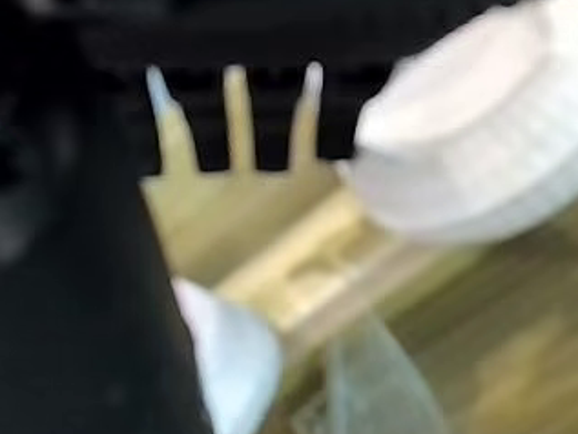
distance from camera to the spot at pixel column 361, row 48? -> Around 6.0 centimetres.
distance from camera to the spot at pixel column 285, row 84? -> Around 9.9 centimetres.
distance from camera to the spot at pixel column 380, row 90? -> Around 10.6 centimetres.
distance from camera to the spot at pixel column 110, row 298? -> Around 5.9 centimetres.
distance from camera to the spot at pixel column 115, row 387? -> Around 6.3 centimetres.
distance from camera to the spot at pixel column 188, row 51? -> Around 5.8 centimetres.
